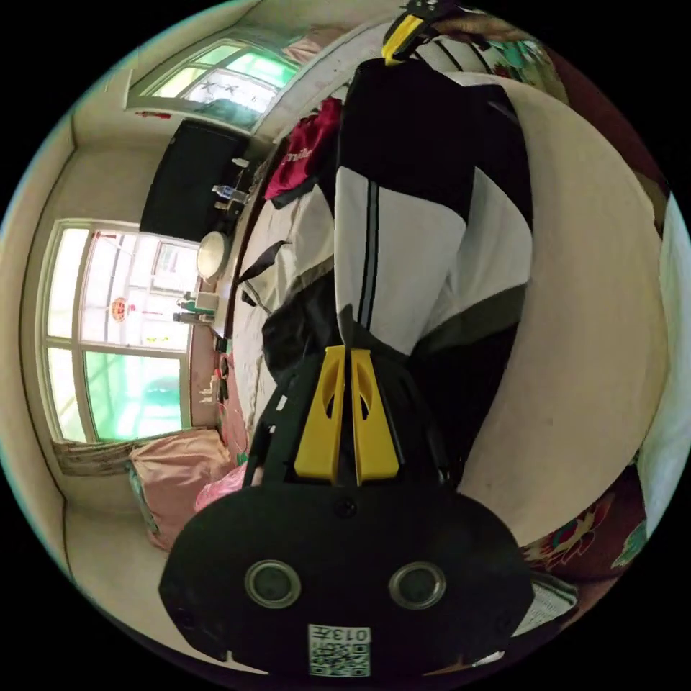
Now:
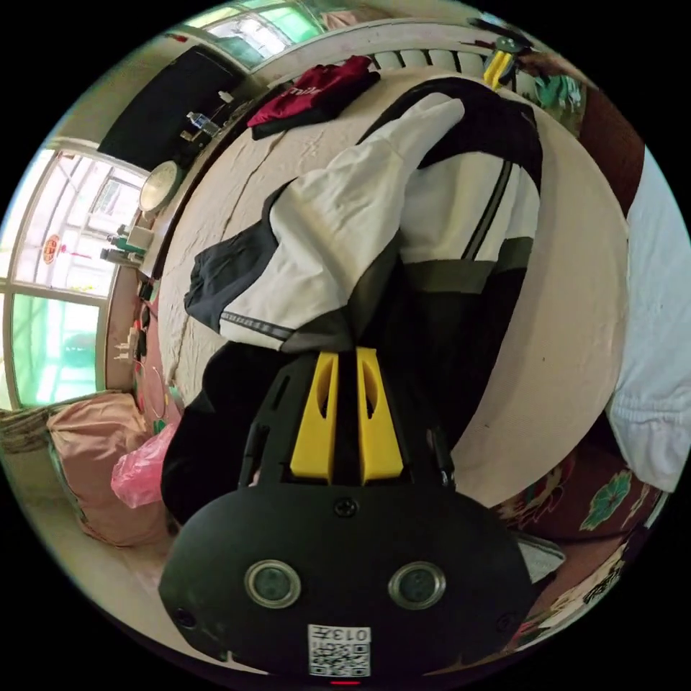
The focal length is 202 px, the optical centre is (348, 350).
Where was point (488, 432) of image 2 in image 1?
[482, 491]
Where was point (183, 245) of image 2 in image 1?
[245, 309]
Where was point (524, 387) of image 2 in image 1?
[518, 453]
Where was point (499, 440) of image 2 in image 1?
[493, 498]
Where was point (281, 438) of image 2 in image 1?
on the gripper
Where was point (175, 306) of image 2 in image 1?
[248, 365]
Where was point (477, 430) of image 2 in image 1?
[472, 488]
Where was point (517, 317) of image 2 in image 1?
[511, 386]
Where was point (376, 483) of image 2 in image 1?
on the gripper
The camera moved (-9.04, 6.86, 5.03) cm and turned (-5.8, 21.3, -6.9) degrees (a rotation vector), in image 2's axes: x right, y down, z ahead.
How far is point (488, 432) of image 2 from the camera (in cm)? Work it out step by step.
In image 1: (482, 491)
Lens distortion: too large to triangulate
Depth ≈ 18.0 cm
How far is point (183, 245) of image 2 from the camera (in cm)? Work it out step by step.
In image 1: (245, 309)
Lens distortion: too large to triangulate
Depth ≈ 49.4 cm
